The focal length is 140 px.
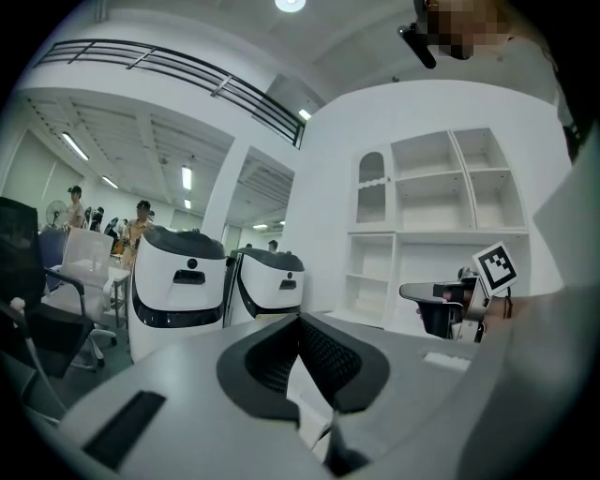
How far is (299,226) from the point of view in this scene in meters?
1.712

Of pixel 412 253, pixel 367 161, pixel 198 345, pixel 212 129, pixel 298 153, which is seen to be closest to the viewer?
pixel 198 345

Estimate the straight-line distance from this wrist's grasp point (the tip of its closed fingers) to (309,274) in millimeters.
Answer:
1333

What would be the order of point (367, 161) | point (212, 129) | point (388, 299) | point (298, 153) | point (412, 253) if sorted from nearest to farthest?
point (388, 299) → point (412, 253) → point (367, 161) → point (212, 129) → point (298, 153)

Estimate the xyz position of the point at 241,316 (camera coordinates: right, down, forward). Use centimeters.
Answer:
(-40.5, 54.0, 88.9)

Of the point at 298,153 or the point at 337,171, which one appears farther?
the point at 298,153

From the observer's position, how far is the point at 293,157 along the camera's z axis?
2.096m

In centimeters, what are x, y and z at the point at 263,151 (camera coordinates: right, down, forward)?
(-48.4, -123.1, 174.7)

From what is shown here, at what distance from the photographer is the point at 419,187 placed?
69.5cm

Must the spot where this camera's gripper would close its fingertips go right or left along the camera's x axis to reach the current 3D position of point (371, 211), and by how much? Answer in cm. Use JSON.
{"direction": "right", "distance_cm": 43.0}

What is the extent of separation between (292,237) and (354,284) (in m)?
1.034

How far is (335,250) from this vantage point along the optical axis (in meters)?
1.254

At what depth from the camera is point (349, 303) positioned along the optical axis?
879mm

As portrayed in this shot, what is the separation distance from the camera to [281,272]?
1.008m

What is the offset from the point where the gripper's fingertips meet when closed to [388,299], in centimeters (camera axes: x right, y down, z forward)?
(45.2, 25.3, 51.4)

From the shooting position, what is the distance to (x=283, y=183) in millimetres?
2965

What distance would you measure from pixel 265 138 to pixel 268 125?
0.584 metres

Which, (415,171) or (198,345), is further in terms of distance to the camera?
(415,171)

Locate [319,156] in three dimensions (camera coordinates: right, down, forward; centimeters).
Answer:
(27.9, -115.1, 176.1)

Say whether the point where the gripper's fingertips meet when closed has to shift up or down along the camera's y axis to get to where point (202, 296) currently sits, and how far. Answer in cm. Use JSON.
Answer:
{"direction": "down", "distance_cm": 26.2}

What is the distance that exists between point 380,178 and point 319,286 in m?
1.019

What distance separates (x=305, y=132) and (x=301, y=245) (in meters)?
2.168

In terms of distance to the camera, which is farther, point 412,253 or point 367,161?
point 367,161

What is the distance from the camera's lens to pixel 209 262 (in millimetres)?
710

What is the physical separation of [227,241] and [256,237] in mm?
1366

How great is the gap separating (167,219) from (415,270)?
740.5 cm

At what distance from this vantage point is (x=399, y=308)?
28.84 inches
